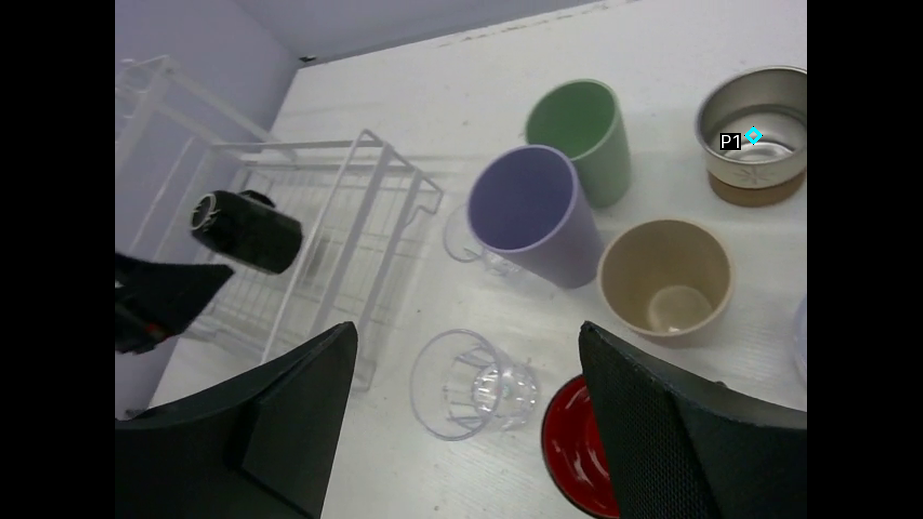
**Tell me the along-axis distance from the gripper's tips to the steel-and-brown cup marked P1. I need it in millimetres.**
roughly 222mm

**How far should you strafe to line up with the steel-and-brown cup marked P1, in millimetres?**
234mm to the right

